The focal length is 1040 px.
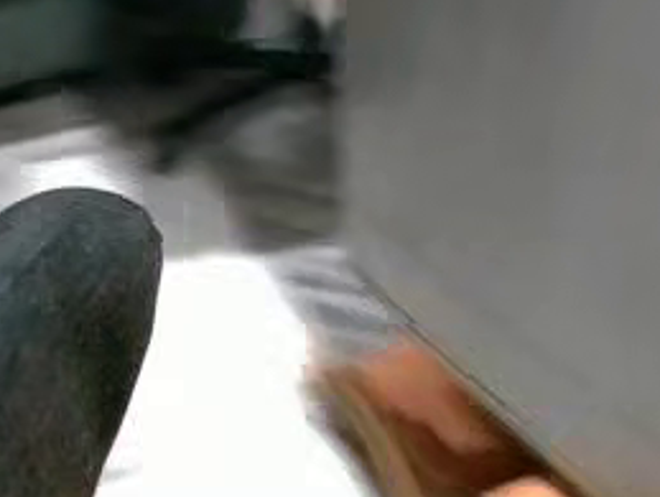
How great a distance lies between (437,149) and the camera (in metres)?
0.834

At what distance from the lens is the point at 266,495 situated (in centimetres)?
104.7

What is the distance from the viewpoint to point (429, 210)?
2.866ft

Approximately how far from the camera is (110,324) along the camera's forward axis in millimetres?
90

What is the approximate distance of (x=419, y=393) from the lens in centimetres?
105.7

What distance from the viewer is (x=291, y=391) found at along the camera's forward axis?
3.822ft

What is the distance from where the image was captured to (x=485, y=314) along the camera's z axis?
2.761ft

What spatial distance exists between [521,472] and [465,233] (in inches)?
11.06

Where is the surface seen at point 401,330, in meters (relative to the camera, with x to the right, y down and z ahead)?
(0.085, 0.096, 1.231)

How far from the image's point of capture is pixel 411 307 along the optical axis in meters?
0.941

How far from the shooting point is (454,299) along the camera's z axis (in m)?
0.877

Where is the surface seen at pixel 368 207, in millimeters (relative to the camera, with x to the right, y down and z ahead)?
(36, -39, 964)

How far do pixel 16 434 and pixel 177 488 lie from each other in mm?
1028

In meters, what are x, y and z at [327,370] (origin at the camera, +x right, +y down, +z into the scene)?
(-0.002, 0.129, 1.110)
